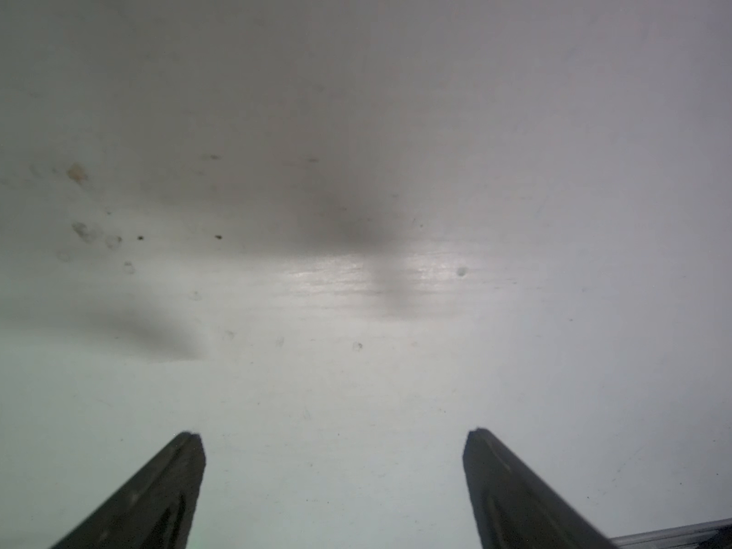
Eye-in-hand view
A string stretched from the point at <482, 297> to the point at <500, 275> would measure 0.4 inches.
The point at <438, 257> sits 4.1 inches from the camera.
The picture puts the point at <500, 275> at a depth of 4.4 inches.
